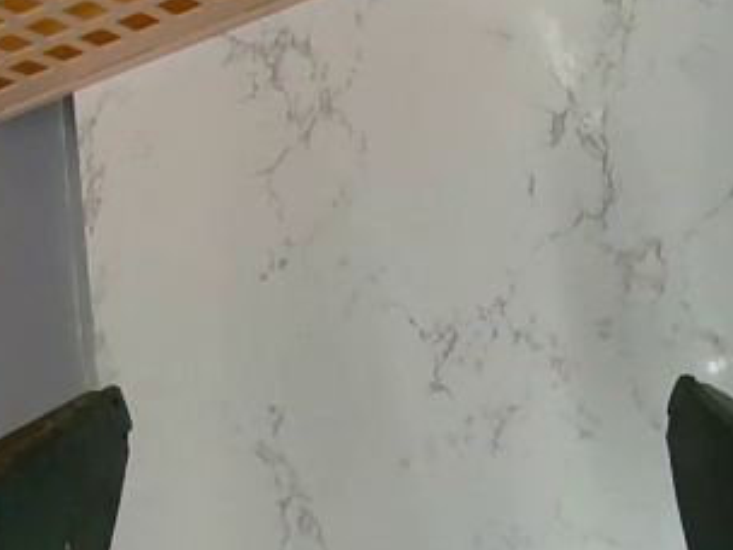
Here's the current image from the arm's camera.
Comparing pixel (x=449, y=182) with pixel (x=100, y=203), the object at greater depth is pixel (x=100, y=203).
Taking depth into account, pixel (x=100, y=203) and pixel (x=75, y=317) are 0.09 m apart.
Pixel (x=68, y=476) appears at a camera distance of 0.12 m.
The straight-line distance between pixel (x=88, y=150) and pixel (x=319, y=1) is 0.13 m.
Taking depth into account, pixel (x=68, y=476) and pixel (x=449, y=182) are 0.23 m apart.
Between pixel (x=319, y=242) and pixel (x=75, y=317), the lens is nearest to pixel (x=319, y=242).
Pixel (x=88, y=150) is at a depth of 0.42 m.
